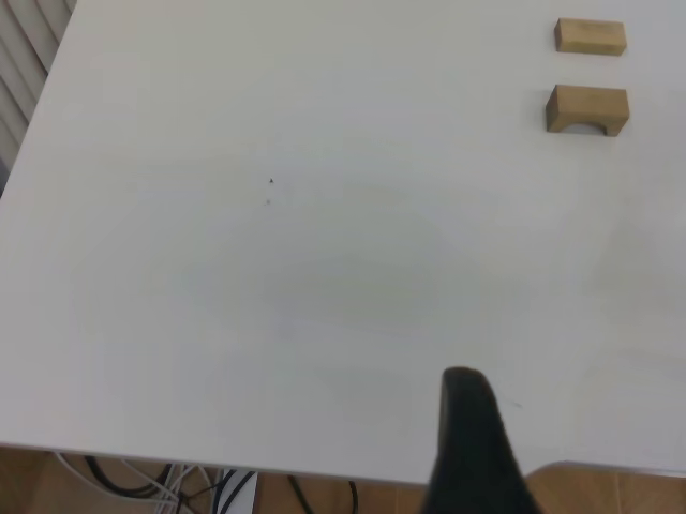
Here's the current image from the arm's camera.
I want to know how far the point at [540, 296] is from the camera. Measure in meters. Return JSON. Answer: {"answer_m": 0.517}
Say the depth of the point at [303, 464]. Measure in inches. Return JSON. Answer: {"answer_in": 18.2}
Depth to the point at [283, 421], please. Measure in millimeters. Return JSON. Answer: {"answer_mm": 474}
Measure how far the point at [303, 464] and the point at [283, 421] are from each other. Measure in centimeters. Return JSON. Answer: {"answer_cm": 3.4}
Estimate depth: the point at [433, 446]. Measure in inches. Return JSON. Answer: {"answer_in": 18.4}
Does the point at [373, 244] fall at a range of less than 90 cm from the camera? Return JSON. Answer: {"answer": true}
